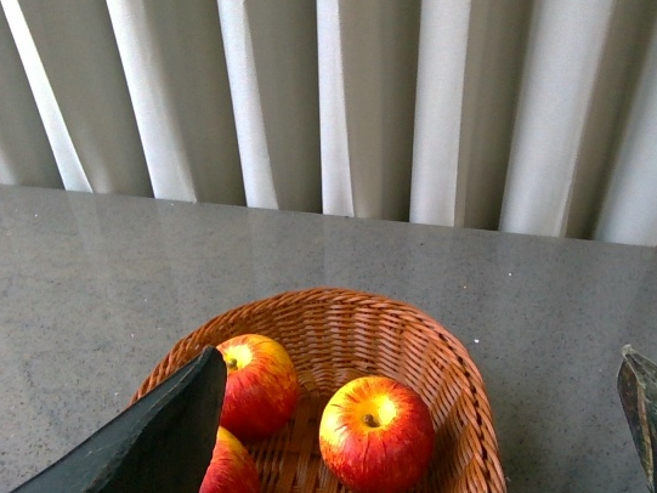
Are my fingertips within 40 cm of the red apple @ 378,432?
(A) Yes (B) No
(A)
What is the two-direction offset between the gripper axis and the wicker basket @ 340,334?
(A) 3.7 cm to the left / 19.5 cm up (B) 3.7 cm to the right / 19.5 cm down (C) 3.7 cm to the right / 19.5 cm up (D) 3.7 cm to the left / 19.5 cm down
(D)
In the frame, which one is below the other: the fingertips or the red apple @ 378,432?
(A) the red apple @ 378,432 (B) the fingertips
(A)
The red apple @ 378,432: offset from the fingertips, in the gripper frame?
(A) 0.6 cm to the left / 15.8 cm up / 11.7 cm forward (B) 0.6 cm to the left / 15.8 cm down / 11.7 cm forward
(B)
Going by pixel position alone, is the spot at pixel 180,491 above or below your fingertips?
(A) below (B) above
(A)
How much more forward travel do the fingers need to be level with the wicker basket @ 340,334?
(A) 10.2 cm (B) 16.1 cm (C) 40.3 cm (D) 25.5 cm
(D)
